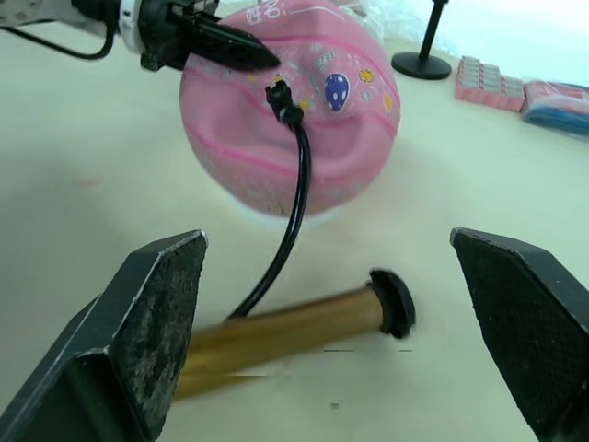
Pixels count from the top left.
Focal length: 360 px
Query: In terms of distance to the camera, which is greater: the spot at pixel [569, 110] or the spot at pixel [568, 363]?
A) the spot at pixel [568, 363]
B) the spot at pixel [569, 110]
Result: B)
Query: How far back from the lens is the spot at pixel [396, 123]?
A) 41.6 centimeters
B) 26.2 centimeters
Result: B)
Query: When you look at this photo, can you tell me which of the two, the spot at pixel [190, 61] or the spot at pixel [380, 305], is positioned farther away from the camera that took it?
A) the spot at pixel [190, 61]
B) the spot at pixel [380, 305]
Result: A)
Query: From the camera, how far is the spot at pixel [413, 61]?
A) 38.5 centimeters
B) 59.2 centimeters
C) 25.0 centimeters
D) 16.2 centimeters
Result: B)
